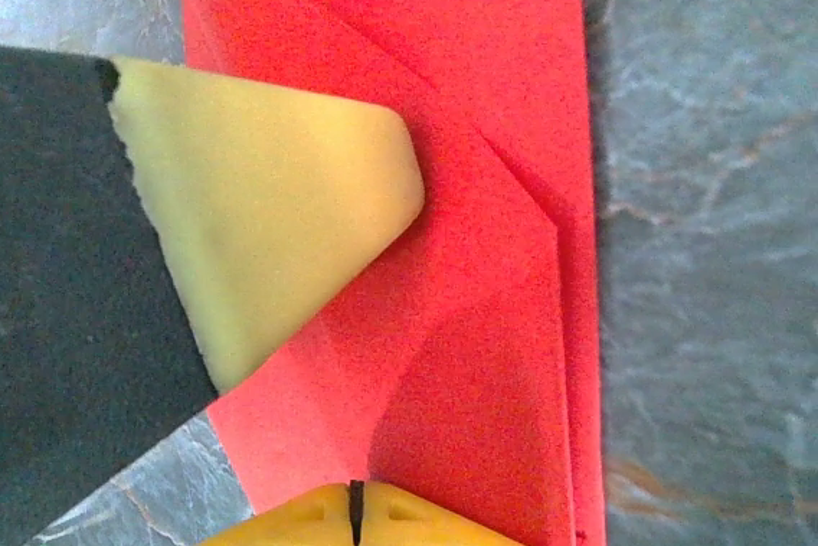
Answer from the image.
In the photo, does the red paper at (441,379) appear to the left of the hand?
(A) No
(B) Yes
A
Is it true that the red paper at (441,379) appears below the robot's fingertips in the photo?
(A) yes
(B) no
B
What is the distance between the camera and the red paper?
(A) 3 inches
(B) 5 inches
A
